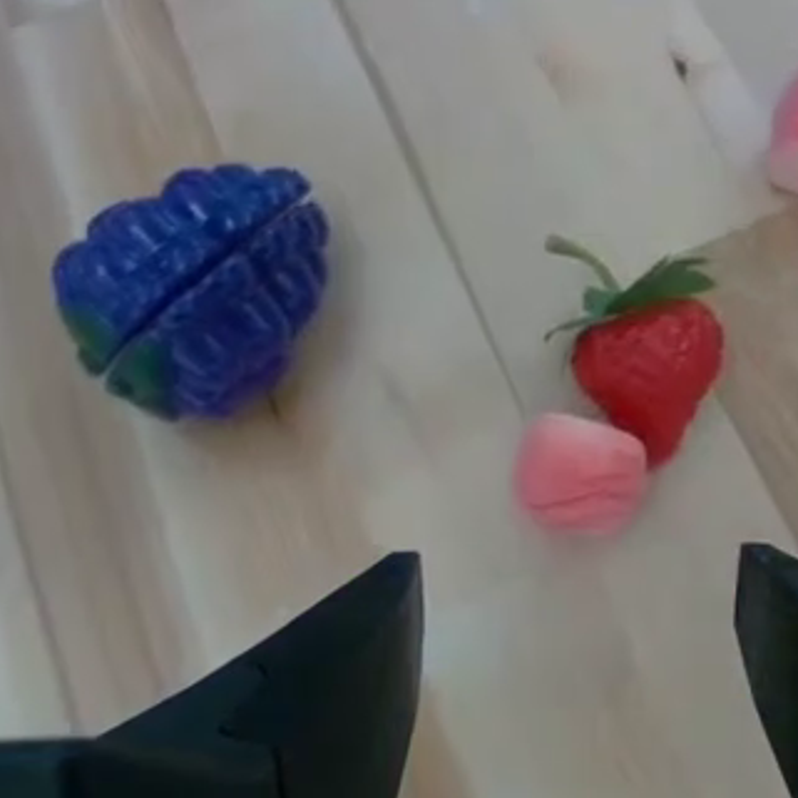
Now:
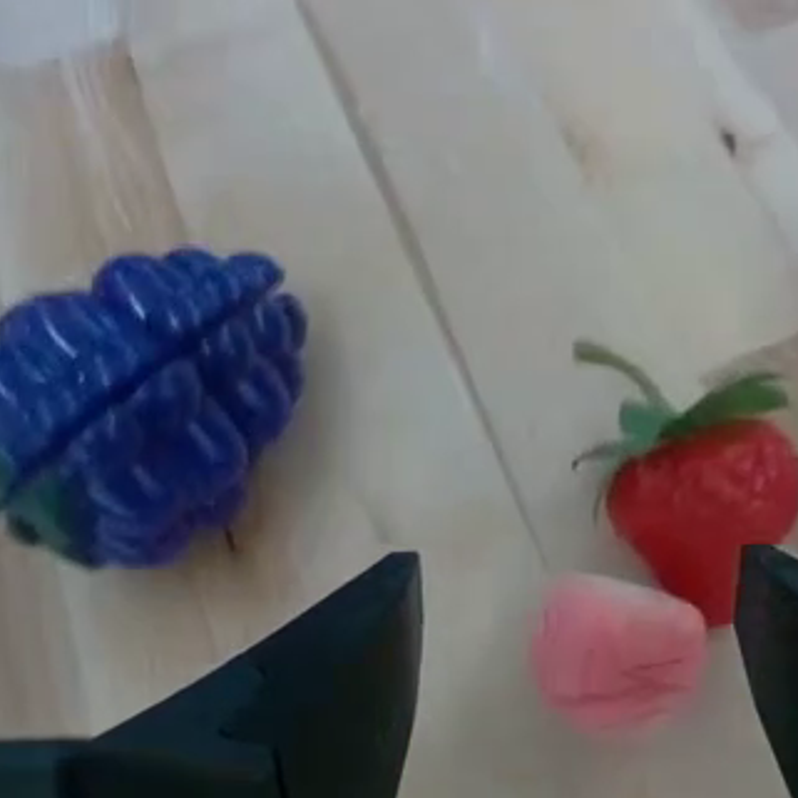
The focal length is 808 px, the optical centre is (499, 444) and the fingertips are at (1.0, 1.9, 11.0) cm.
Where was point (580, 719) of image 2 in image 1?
[550, 521]
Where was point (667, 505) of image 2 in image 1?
[616, 364]
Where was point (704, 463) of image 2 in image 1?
[644, 331]
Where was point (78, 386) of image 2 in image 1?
[161, 273]
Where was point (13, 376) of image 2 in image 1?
[111, 264]
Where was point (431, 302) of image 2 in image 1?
[429, 204]
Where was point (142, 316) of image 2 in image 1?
[204, 219]
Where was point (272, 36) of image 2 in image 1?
out of view
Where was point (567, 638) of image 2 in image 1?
[540, 462]
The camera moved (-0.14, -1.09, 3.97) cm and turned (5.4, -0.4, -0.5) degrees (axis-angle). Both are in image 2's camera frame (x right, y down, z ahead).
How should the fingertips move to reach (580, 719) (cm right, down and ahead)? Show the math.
Same point in image 1: (550, 521)
Lens distortion: small
Corrected for the turn = (550, 521) rotated by (-5.4, 0.4, 0.5) degrees = (555, 599)
Disparity in y = 599 - 719 = -120 px
Pixels from centre = 599 - 444 = 155 px
Depth = (focal length * move down - pixels from centre * move ahead) / disparity = (808 * (-1.09) - 155 * 3.97) / (-120) = (-880.72 - 615.35) / (-120) = -1496.07 / (-120) = 12.5 cm
Right of the camera = (x - centre x) * depth / focal length = (580 - 499) * 12.5 / 808 = 1.3 cm
Down from the camera = (y - centre y) * depth / focal length = (719 - 444) * 12.5 / 808 = 4.3 cm
Offset = (right, down, depth) - fingertips = (1.3, 4.3, 12.5) - (1.0, 1.9, 11.0) = (0.3, 2.4, 1.5) cm
Between the fingers? no
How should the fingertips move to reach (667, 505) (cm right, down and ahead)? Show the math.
Same point in image 1: (616, 364)
Lens distortion: small
Corrected for the turn = (616, 364) rotated by (-5.4, 0.4, 0.5) degrees = (622, 441)
Disparity in y = 441 - 505 = -64 px
Pixels from centre = 441 - 444 = -3 px
Depth = (focal length * move down - pixels from centre * move ahead) / disparity = (808 * (-1.09) - (-3) * 3.97) / (-64) = (-880.72 - (-11.91)) / (-64) = -868.81 / (-64) = 13.6 cm
Right of the camera = (x - centre x) * depth / focal length = (667 - 499) * 13.6 / 808 = 2.8 cm
Down from the camera = (y - centre y) * depth / focal length = (505 - 444) * 13.6 / 808 = 1.0 cm
Offset = (right, down, depth) - fingertips = (2.8, 1.0, 13.6) - (1.0, 1.9, 11.0) = (1.8, -0.9, 2.6) cm
Between the fingers? no
